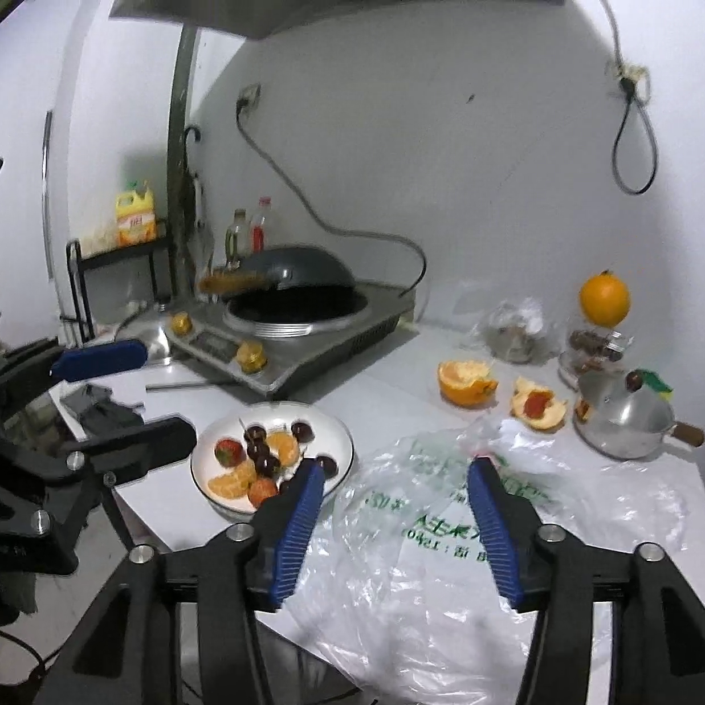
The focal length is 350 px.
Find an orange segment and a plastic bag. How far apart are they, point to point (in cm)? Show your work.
Orange segment: pixel (464, 382), depth ≈ 50.3 cm
Plastic bag: pixel (395, 598), depth ≈ 25.2 cm
Offset in the image plane ≈ 20.3 cm
Depth offset = 50.3 - 25.2 = 25.1 cm
Straight-line distance = sqrt(offset in the image plane^2 + depth offset^2) = sqrt(20.3^2 + 25.1^2) = 32.3 cm
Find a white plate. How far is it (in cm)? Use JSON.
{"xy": [331, 441], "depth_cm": 40.4}
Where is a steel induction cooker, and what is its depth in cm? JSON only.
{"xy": [309, 330], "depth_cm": 52.6}
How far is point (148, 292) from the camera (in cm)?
108.5
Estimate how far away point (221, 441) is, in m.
0.36
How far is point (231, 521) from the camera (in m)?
0.30
